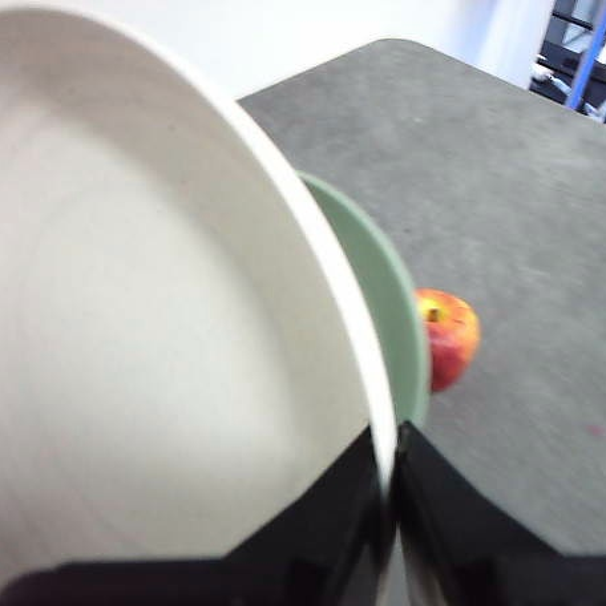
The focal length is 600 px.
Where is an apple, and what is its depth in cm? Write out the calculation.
Position in the image: (452, 324)
Endpoints: (445, 292), (458, 376)
Span in pixels = sqrt((458 - 445)^2 + (376 - 292)^2) = 85 px
Physical span: about 6.3 cm
Depth = focal length * physical span / span in pixels = 600 * 6.3 / 85 = 44.5 cm
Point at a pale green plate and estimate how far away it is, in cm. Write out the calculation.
Position in the image: (382, 273)
Endpoints: (343, 195), (426, 406)
Span in pixels = sqrt((426 - 343)^2 + (406 - 195)^2) = 227 px
Physical span: about 11.5 cm
Depth = focal length * physical span / span in pixels = 600 * 11.5 / 227 = 30.4 cm
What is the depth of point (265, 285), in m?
0.149
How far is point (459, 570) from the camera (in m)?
0.072
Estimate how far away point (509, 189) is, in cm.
67.5
